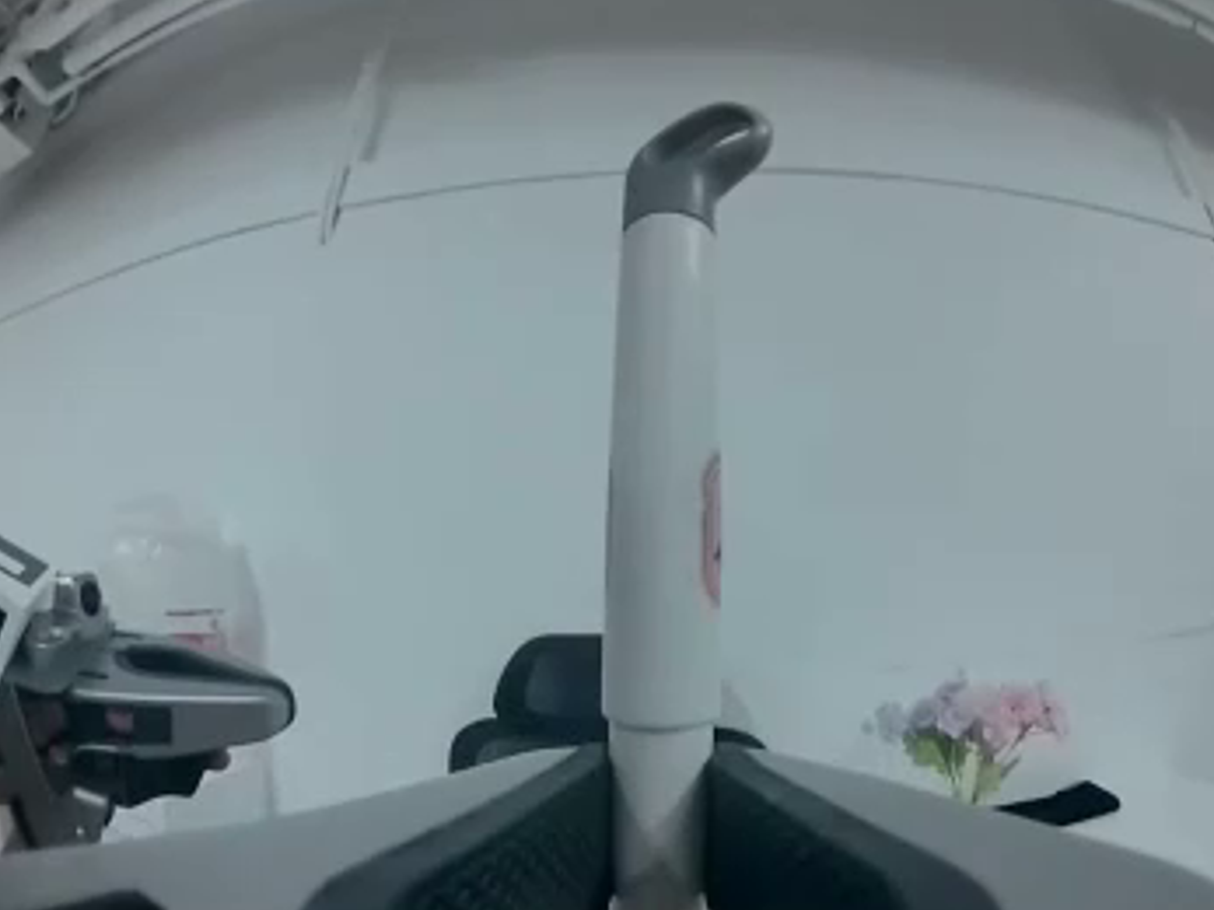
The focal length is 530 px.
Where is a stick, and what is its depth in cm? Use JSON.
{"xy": [655, 596], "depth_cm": 9.8}
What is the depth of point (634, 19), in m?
1.200
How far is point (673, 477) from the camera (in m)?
0.100
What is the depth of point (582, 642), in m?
0.899
